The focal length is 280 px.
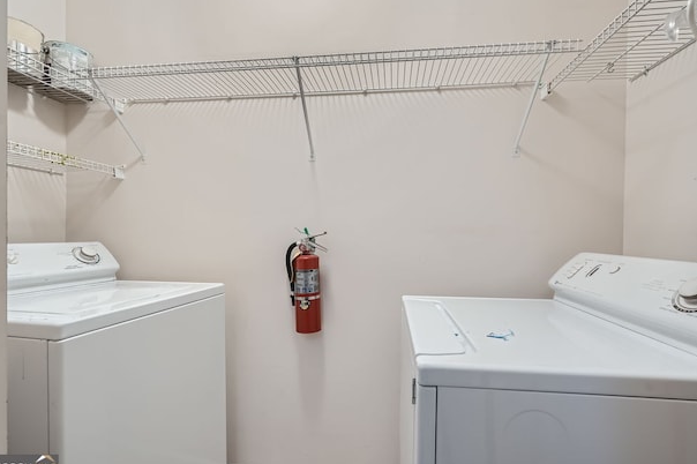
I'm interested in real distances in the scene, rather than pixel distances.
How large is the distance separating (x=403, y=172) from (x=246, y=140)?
784mm

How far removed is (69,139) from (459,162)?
199cm

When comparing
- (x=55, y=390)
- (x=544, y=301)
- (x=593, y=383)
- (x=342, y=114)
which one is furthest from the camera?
(x=342, y=114)

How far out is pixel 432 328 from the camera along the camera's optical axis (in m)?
0.77

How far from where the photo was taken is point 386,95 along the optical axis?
1.29 meters

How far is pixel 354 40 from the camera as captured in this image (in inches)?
51.6

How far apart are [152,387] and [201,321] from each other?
0.27 meters

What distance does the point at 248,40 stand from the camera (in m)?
1.38

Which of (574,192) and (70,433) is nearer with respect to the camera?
(70,433)

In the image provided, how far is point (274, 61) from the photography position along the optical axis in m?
1.18

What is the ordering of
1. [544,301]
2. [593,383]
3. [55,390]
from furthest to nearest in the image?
[544,301]
[55,390]
[593,383]

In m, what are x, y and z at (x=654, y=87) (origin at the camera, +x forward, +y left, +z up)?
(1.04, -1.17, 0.55)

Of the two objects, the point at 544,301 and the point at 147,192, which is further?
the point at 147,192

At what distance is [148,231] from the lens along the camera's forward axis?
145cm

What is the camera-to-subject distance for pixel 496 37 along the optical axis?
1.23m

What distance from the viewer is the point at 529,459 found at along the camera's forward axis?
518mm

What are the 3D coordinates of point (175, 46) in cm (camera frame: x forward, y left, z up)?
(143, 86, 93)

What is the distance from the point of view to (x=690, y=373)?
49 centimetres

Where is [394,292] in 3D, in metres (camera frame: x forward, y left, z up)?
(1.29, -0.21, -0.28)

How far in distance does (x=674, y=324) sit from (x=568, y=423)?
0.35 meters

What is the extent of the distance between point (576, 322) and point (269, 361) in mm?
1255

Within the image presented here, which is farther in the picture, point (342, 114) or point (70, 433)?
point (342, 114)

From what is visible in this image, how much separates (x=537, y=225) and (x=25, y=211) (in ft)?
7.62
